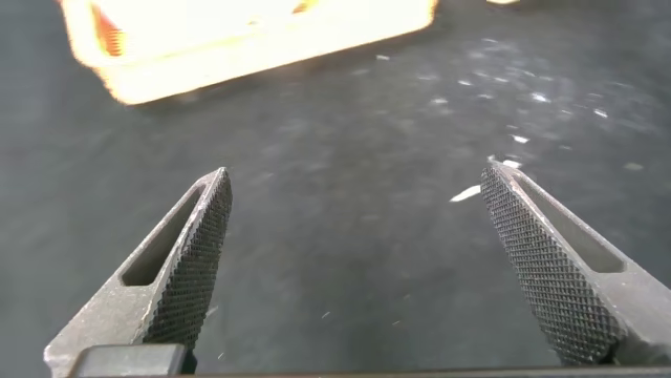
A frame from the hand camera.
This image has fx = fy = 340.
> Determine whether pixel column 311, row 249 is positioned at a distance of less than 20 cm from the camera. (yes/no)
No.
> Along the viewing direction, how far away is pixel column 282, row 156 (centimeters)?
Around 37.6 cm.
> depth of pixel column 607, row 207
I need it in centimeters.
Around 37.6 cm.
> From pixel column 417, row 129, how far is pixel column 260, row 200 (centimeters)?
Around 19.7 cm.
